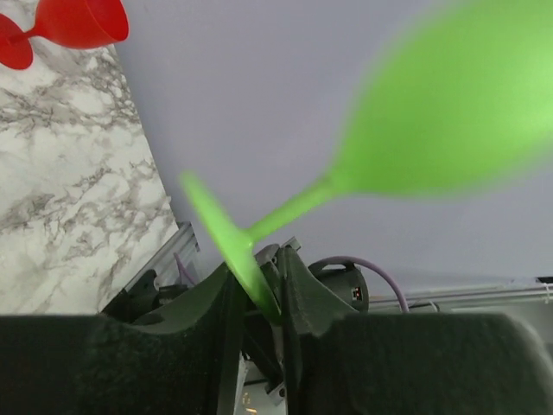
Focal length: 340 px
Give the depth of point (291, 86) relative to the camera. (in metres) 0.716 m
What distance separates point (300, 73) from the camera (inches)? 27.7 in
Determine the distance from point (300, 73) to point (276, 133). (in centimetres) 13.5 cm
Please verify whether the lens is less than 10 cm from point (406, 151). No
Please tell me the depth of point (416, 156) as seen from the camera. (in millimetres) 131 mm
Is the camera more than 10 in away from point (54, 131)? Yes
